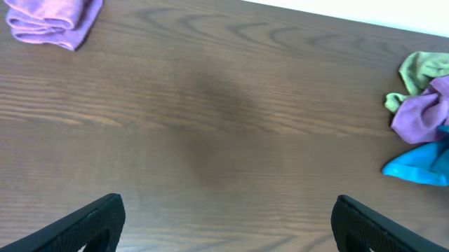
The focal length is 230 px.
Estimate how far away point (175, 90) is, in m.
0.422
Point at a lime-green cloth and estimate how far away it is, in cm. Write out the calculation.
Pixel: (424, 66)
Edge pixels: (404, 62), (424, 89)
Size in pixels = √((424 - 404)² + (89 - 62)²) = 34 px
Physical size ≈ 8.3 cm
Depth = focal length · physical size / size in pixels = 230 · 8.3 / 34 = 56.1 cm
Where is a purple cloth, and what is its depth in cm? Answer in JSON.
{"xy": [421, 115], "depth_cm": 49.2}
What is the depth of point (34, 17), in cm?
37.2
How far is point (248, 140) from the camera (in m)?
0.417
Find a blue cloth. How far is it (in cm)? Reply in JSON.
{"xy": [419, 166], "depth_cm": 46.6}
